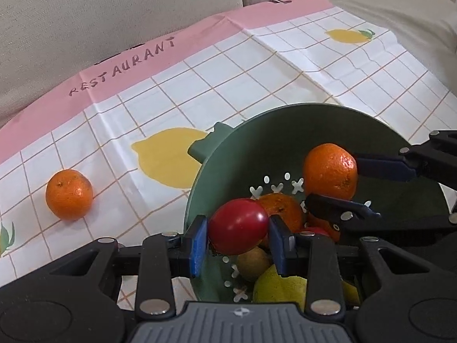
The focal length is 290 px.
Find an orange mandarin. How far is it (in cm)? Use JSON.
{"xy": [330, 170], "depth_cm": 18.7}
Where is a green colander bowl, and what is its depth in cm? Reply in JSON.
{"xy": [337, 127], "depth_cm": 22.8}
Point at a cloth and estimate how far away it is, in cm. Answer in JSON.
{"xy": [279, 57], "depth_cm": 36.0}
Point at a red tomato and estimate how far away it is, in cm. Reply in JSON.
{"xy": [239, 231], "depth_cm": 13.8}
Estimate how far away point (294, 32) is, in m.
0.418
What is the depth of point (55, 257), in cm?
21.6
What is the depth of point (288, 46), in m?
0.387
